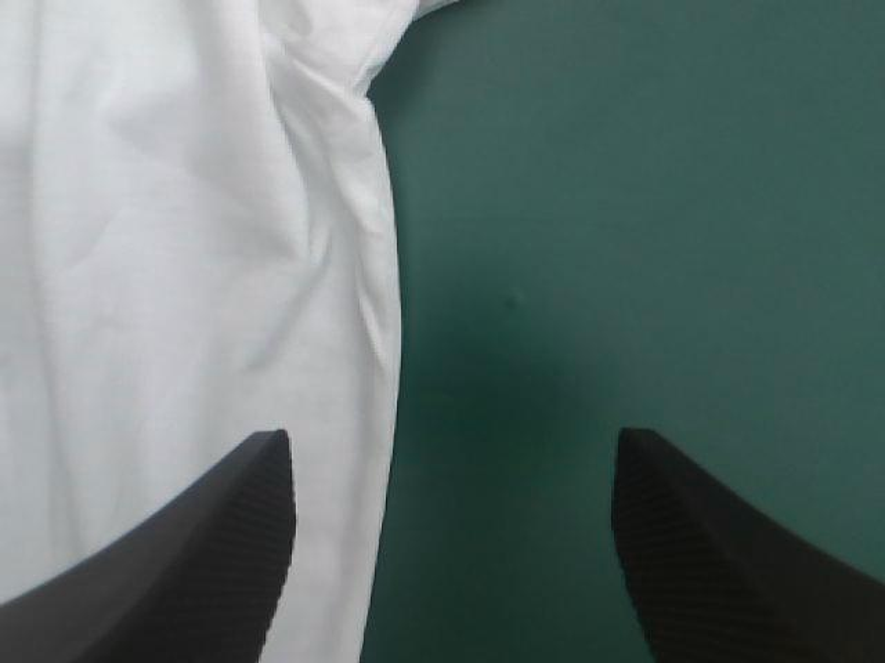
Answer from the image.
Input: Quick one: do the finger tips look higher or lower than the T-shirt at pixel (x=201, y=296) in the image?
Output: In the image, the finger tips appear lower than the T-shirt at pixel (x=201, y=296).
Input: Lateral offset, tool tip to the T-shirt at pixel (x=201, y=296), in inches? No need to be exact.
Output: For the fingers to line up with the T-shirt at pixel (x=201, y=296), the hand should shift 3 inches left.
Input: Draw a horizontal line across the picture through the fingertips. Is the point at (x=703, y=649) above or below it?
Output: In the picture, the point at (x=703, y=649) is below the fingertips.
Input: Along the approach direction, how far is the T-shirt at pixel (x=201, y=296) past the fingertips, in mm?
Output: Along where the gripper points, the separation between its tips and the T-shirt at pixel (x=201, y=296) is 100 millimetres.
